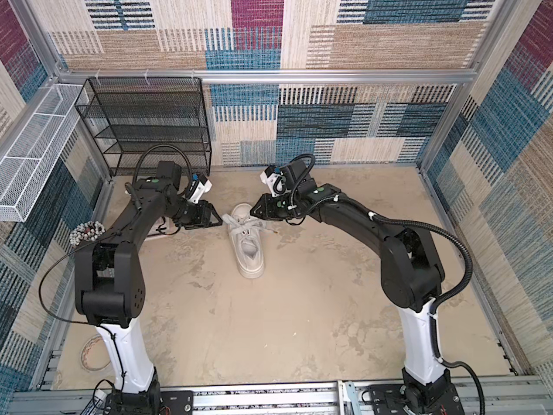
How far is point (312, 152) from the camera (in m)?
1.228
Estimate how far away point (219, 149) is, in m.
1.195
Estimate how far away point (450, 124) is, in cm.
109.8
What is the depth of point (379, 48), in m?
0.925
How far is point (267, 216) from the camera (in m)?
0.835
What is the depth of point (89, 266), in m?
0.515
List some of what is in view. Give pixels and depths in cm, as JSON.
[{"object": "aluminium base rail", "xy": [492, 403], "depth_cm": 75.2}, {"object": "white wire mesh tray", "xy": [9, 193], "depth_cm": 71.2}]
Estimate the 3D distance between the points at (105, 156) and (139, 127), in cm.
19.3
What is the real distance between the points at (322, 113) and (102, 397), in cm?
99.3
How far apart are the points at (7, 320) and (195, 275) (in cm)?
44.9
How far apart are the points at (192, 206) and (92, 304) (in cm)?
35.8
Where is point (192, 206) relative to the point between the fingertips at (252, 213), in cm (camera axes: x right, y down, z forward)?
-15.1, -2.2, -11.3
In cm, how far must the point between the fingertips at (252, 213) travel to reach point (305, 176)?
22.9
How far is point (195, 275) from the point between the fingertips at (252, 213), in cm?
24.8
